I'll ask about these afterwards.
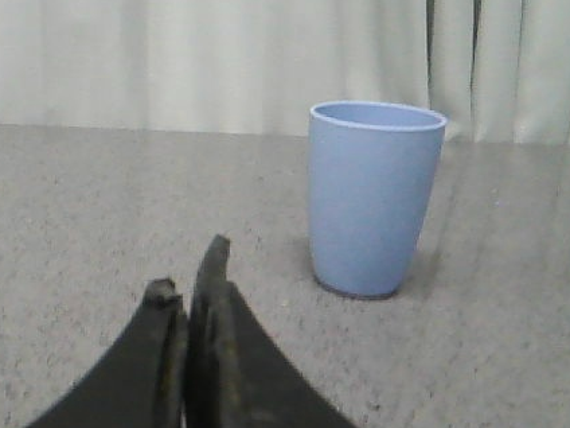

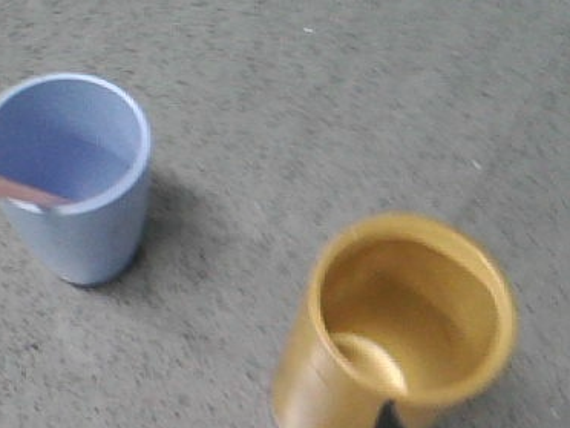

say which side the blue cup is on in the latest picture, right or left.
left

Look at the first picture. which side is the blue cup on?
right

